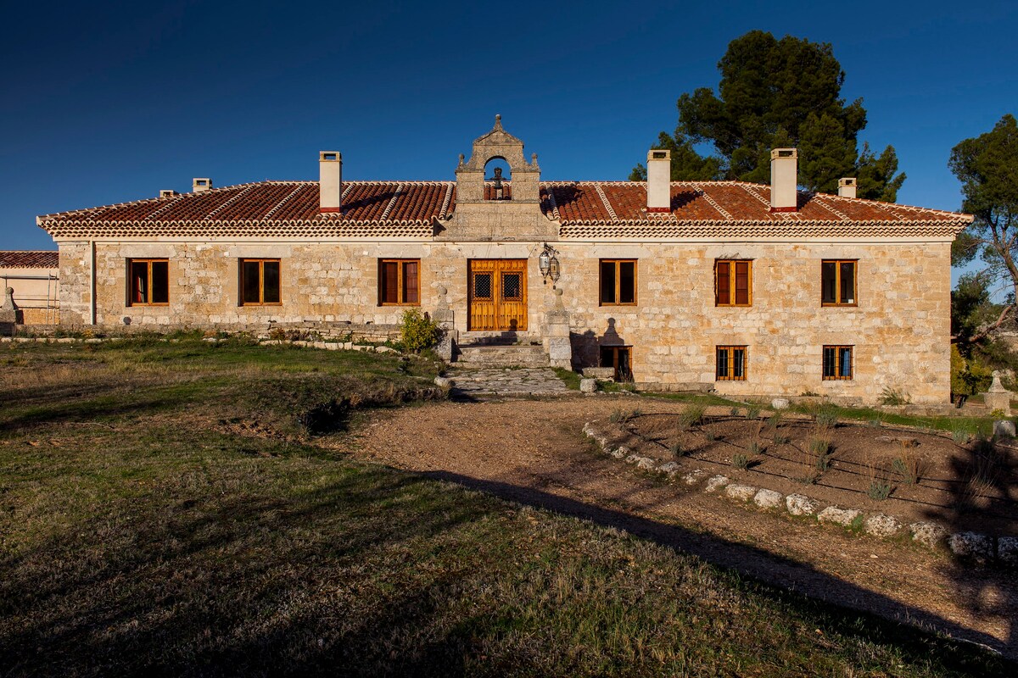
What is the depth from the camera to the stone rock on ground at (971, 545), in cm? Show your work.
Edges: (948, 540), (994, 549)
Actual size across the line of sight ≈ 38.2 cm
Size in pixels = √((994 − 948)² + (549 − 540)²) = 47 px
Focal length ≈ 680 px
Distance from the camera = focal length × actual size ÷ size in pixels = 680 × 38.2 ÷ 47 = 552.7 cm
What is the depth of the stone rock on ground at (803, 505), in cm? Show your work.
Edges: (785, 504), (817, 504)
Actual size across the line of sight ≈ 30.9 cm
Size in pixels = 817 − 785 = 32 px
Distance from the camera = focal length × actual size ÷ size in pixels = 680 × 30.9 ÷ 32 = 656.6 cm
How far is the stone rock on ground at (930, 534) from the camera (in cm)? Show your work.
Edges: (909, 526), (944, 538)
Actual size across the line of sight ≈ 31.9 cm
Size in pixels = √((944 − 909)² + (538 − 526)²) = 37 px
Distance from the camera = focal length × actual size ÷ size in pixels = 680 × 31.9 ÷ 37 = 586.3 cm
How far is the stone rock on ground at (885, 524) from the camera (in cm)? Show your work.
Edges: (865, 520), (901, 528)
Actual size across the line of sight ≈ 32.6 cm
Size in pixels = √((901 − 865)² + (528 − 520)²) = 37 px
Distance from the camera = focal length × actual size ÷ size in pixels = 680 × 32.6 ÷ 37 = 599.1 cm
